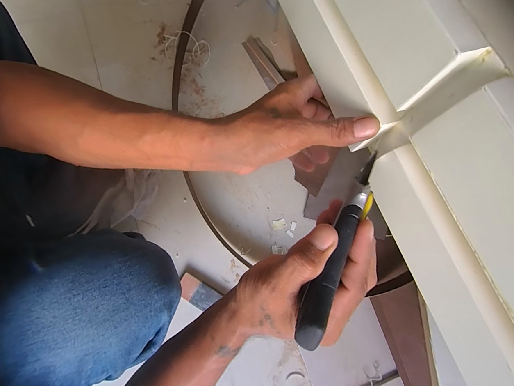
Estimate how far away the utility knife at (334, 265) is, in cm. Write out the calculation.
Opposite edges: (375, 150), (302, 348)
True size across the line of sight ~ 15.1 cm
Apparent size = sqrt((375 - 302)**2 + (348 - 150)**2) = 211 px
Focal length ~ 230 px
Depth = focal length * true size / apparent size = 230 * 15.1 / 211 = 16.5 cm
